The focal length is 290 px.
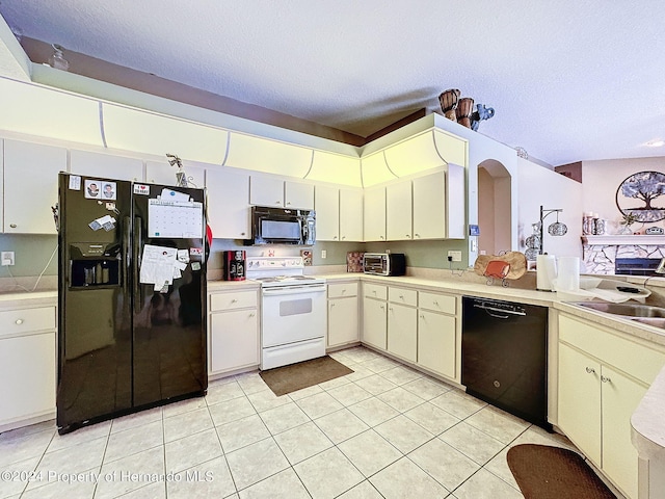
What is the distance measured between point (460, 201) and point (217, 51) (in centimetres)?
274

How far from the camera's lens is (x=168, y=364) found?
2.33m

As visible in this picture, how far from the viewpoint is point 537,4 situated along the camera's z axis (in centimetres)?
207

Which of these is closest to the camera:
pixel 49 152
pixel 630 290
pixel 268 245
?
pixel 630 290

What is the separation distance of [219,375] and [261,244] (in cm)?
145

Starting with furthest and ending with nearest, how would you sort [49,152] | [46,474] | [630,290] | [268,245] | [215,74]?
[268,245], [215,74], [49,152], [630,290], [46,474]

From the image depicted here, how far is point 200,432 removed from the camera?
203 centimetres

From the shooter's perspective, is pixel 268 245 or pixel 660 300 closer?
pixel 660 300

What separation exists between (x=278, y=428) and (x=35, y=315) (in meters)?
1.87

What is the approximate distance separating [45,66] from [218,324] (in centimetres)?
245

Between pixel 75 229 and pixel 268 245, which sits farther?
pixel 268 245

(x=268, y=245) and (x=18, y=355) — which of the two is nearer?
(x=18, y=355)

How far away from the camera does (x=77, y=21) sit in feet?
7.39

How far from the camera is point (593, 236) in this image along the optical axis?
5.80 m

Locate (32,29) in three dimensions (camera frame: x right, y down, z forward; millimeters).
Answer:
(-2380, -1745, 2338)

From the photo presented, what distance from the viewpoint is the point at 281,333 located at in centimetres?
310

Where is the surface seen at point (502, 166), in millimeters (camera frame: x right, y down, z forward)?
(2177, -1059, 3773)

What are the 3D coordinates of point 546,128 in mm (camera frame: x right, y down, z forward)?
(3122, -1770, 4305)

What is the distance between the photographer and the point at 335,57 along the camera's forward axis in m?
2.67

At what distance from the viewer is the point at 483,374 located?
2.39 metres

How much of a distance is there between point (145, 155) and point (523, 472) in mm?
3682

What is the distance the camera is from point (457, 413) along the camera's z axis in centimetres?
227

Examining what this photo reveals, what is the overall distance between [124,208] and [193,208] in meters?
0.47
